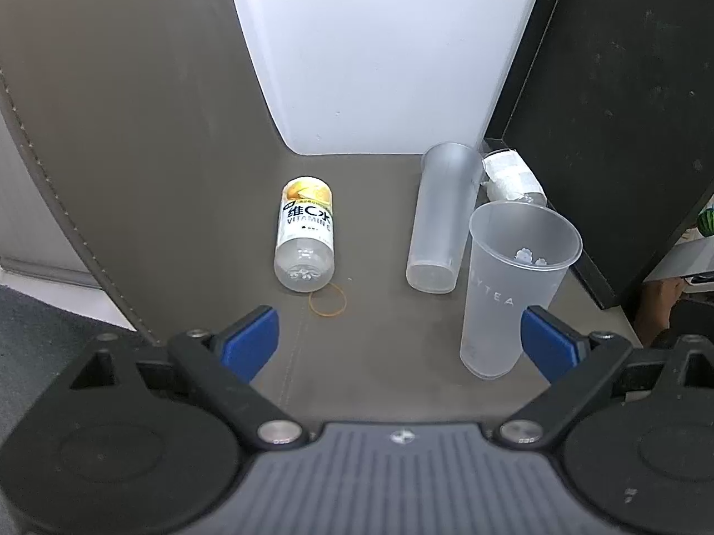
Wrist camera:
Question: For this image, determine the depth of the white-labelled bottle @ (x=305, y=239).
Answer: about 40.5 cm

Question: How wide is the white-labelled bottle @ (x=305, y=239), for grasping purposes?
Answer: about 5.8 cm

